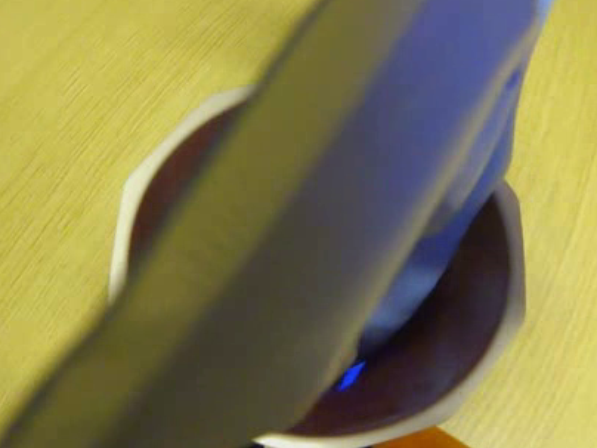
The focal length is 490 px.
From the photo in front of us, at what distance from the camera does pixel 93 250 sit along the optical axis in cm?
25.0

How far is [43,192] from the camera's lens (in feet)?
0.88

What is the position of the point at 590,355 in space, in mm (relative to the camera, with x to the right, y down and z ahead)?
(148, 80, 203)

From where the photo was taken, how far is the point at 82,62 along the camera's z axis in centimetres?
30.3

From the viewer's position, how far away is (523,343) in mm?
210

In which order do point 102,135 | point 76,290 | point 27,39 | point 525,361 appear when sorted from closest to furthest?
point 525,361
point 76,290
point 102,135
point 27,39

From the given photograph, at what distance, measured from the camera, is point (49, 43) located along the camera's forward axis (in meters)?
0.32

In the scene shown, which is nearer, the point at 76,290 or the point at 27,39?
the point at 76,290

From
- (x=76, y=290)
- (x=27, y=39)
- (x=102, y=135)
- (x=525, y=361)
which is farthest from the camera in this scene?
(x=27, y=39)

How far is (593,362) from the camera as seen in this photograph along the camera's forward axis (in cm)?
20.1

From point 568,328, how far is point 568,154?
112 mm

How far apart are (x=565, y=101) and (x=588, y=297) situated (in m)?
0.14

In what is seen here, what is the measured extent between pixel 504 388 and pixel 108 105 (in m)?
0.30

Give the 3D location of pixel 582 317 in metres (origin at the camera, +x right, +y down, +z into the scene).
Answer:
(0.145, 0.058, 0.210)

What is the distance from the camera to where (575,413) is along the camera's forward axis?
7.61 inches

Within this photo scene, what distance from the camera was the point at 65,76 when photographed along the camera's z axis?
300 mm

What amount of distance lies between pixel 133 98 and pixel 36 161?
81mm

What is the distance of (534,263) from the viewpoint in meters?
0.22

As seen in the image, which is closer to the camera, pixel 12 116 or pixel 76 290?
pixel 76 290

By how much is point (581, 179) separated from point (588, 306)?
8.1 cm

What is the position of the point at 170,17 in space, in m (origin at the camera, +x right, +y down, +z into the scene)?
(-0.094, -0.170, 0.309)

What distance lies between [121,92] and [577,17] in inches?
13.05
